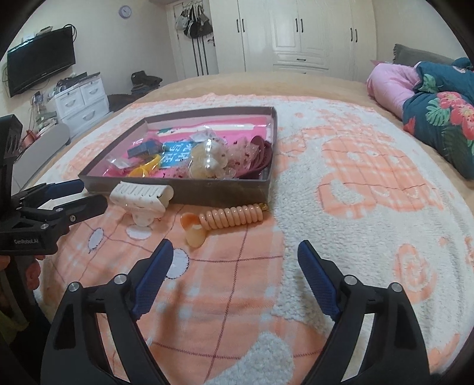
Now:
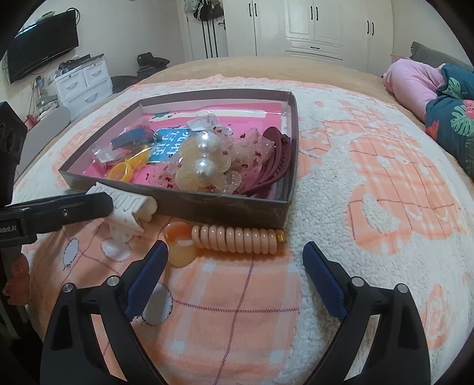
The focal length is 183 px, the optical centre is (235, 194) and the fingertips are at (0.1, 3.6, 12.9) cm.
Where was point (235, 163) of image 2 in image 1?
[230, 161]
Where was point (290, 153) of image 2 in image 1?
[270, 153]
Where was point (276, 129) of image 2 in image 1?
[260, 137]
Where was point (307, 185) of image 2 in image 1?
[286, 177]
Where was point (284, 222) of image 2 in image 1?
[267, 198]
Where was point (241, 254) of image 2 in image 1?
[238, 226]
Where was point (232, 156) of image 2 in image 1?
[228, 157]
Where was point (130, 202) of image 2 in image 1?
[153, 190]
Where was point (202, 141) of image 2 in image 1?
[207, 146]
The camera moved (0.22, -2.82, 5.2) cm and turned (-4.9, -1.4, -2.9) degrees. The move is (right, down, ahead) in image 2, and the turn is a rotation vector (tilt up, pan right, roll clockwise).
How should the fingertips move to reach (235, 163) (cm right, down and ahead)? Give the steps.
In image 1: (230, 161)
Lens distortion: small
With the camera's turn undone = (230, 161) rotated by (4.9, 1.4, 2.9) degrees = (237, 144)
Shift in y = 144 - 163 = -19 px
Pixels from centre = 144 - 194 = -50 px
Depth = (focal length × move down - pixels from centre × move ahead) / shift = (183 × (-2.82) - (-50) × 5.2) / (-19) = (-516.06 - (-260)) / (-19) = -256.06 / (-19) = 13.5 cm
Right of the camera = (x - centre x) × depth / focal length = (235 - 235) × 13.5 / 183 = 0.0 cm
Down from the camera = (y - centre y) × depth / focal length = (163 - 194) × 13.5 / 183 = -2.3 cm
From the fingertips = (right, down, depth) - fingertips = (0.0, -2.3, 13.5) - (0.1, 3.6, 12.9) = (-0.1, -5.9, 0.6) cm
Between the fingers? no
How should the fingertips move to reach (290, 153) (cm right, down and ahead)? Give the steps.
In image 1: (270, 153)
Lens distortion: small
With the camera's turn undone = (270, 153) rotated by (4.9, 1.4, 2.9) degrees = (278, 138)
Shift in y = 138 - 153 = -15 px
Pixels from centre = 138 - 194 = -56 px
Depth = (focal length × move down - pixels from centre × move ahead) / shift = (183 × (-2.82) - (-56) × 5.2) / (-15) = (-516.06 - (-291.2)) / (-15) = -224.86 / (-15) = 15.0 cm
Right of the camera ≈ 4.8 cm
Down from the camera ≈ -3.6 cm
From the fingertips = (right, down, depth) - fingertips = (4.8, -3.6, 15.0) - (0.1, 3.6, 12.9) = (4.7, -7.2, 2.1) cm
Between the fingers? no
